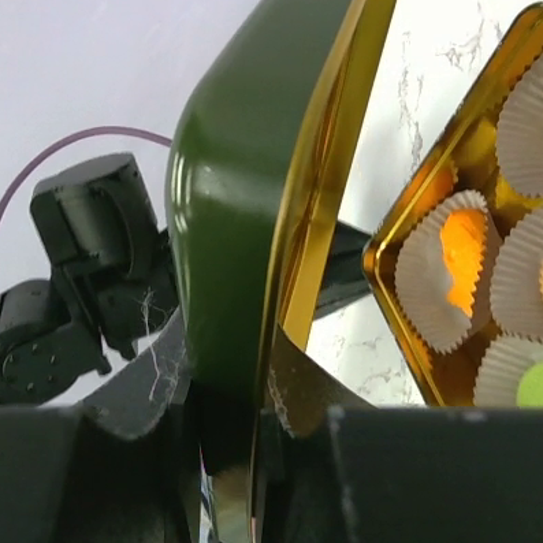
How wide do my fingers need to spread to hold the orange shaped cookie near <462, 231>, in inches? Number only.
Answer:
0.8
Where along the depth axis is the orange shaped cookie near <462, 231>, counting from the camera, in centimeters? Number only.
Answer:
29.6
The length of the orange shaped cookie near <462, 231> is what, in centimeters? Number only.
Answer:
5.7
